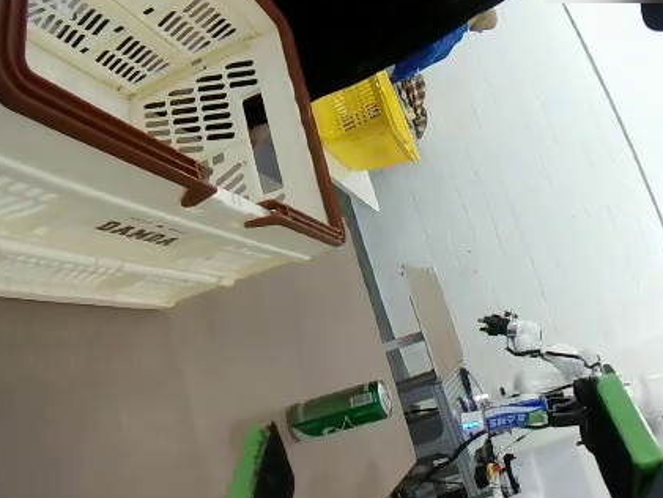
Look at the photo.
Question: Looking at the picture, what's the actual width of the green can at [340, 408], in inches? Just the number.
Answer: 2.1

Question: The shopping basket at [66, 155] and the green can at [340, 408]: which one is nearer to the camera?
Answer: shopping basket

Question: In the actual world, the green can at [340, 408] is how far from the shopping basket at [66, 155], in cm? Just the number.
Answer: 55.1

